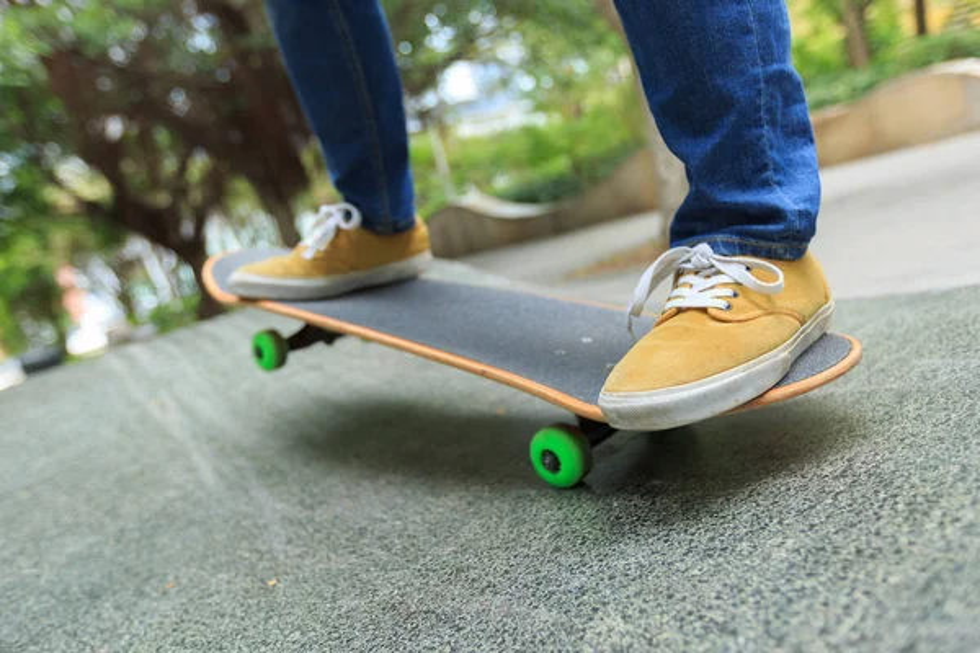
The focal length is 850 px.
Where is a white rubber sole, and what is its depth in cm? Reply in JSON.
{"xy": [711, 387], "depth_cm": 64.4}
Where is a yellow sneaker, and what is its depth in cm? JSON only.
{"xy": [716, 337], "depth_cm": 66.7}
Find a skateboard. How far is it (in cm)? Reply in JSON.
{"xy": [503, 346], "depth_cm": 85.9}
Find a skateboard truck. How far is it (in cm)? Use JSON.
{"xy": [281, 346], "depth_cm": 110.9}
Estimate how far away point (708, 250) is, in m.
0.710
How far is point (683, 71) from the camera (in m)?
0.690
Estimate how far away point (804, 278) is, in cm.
72.6
